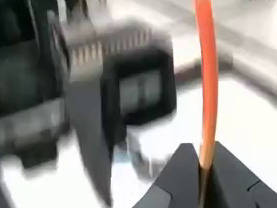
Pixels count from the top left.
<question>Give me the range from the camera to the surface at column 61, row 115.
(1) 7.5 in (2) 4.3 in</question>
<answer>(1)</answer>
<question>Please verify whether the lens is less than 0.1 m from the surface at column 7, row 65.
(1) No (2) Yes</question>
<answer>(1)</answer>
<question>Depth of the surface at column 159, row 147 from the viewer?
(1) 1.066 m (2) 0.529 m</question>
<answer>(2)</answer>
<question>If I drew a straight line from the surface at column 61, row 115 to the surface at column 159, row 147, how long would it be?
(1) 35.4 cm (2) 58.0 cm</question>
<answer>(1)</answer>
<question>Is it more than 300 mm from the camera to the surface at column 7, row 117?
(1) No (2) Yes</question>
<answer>(1)</answer>
